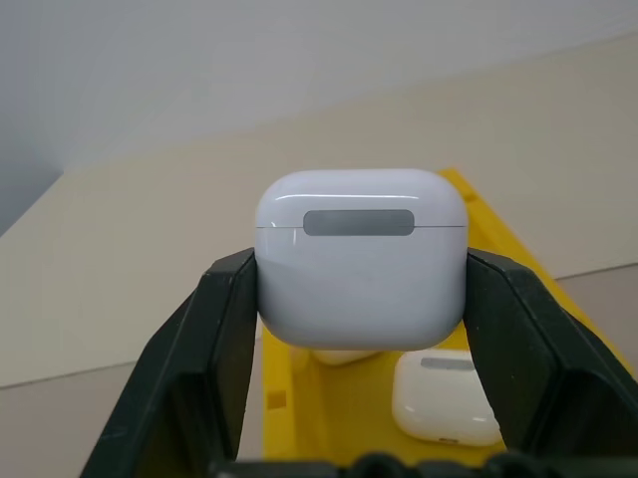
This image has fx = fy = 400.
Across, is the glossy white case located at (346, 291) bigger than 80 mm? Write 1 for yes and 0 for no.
0
